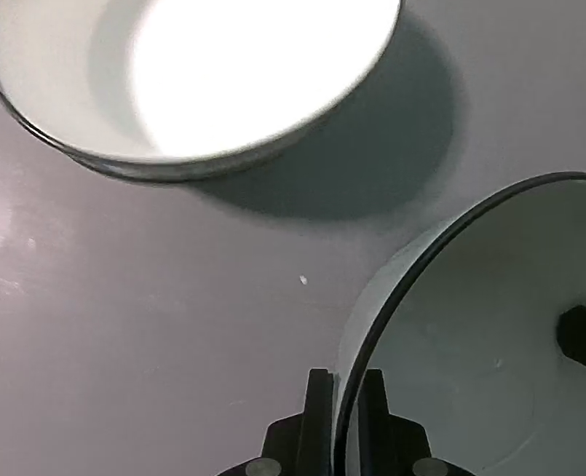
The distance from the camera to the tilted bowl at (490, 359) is 11.8 cm.
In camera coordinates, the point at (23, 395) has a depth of 15.1 cm.
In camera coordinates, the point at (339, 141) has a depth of 17.5 cm.
